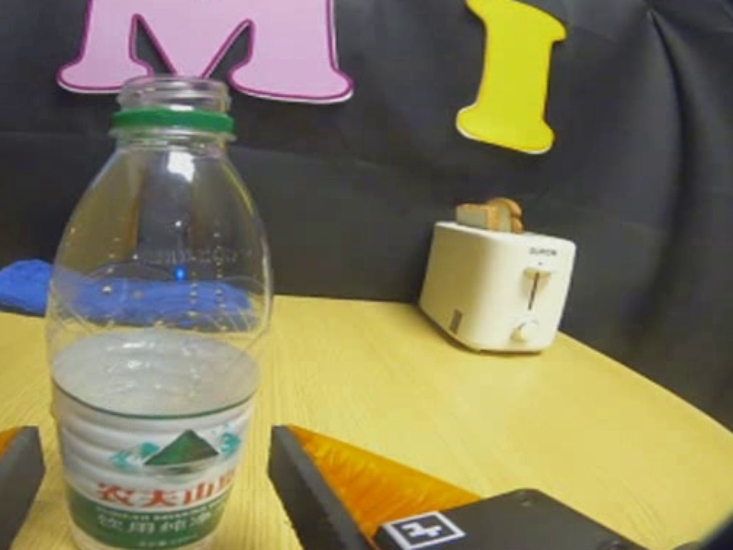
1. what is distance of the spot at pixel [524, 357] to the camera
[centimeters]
59.1
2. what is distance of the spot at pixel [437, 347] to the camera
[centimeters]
57.1
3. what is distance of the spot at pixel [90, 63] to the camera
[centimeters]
51.8
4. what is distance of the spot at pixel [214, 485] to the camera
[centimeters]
14.5
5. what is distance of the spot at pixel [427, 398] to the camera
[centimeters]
41.8
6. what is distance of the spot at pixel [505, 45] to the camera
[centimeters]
72.5
